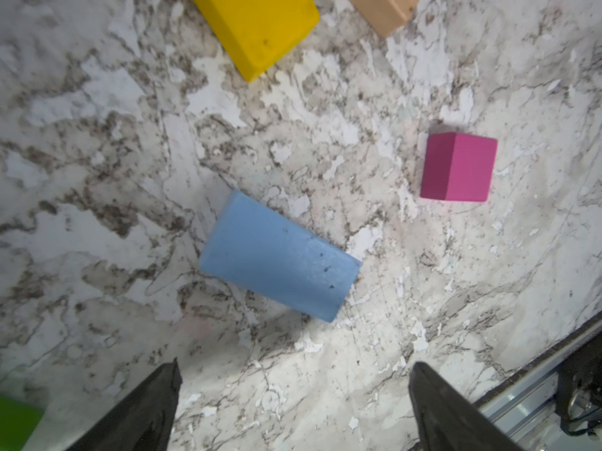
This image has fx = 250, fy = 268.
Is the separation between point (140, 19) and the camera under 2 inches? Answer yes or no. no
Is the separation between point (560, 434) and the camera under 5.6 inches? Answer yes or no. no
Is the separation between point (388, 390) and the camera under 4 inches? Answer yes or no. no
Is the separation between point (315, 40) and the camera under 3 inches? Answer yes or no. no
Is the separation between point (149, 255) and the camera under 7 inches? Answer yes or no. yes
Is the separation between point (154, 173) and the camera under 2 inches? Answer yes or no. no
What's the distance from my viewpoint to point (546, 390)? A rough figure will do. Measured from the camera, point (546, 390) is 9 inches away.
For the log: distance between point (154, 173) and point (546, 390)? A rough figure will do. Taking depth into account, point (154, 173) and point (546, 390) are 13 inches apart.
